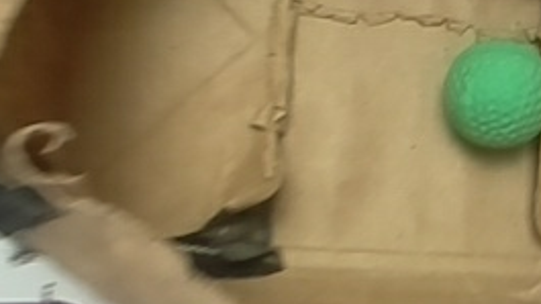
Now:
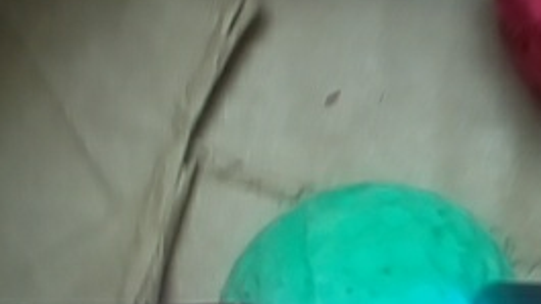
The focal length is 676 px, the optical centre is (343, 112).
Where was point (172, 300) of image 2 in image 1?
[296, 83]
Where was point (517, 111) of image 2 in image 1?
out of view
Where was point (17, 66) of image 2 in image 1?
out of view
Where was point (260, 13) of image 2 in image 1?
out of view
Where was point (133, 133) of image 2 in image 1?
out of view
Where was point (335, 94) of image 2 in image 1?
out of view
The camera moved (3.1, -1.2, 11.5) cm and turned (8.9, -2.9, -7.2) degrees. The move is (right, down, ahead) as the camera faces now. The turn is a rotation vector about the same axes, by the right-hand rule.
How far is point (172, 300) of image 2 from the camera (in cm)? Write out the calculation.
Same point in image 1: (296, 83)
Lens distortion: small
Without the rotation = (296, 83) rotated by (-8.9, 2.9, 7.2) degrees = (328, 184)
Shift in x = 328 - 172 = 156 px
Pixels from centre = 328 - 343 = -15 px
Depth = (focal length * move right - pixels from centre * move ahead) / shift = (676 * 3.1 - (-15) * 11.5) / 156 = (2095.6 - (-172.5)) / 156 = 2268.1 / 156 = 14.5 cm
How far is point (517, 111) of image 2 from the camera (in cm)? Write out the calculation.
Same point in image 1: out of view, so can't triangulate
Estimated depth: about 16.5 cm
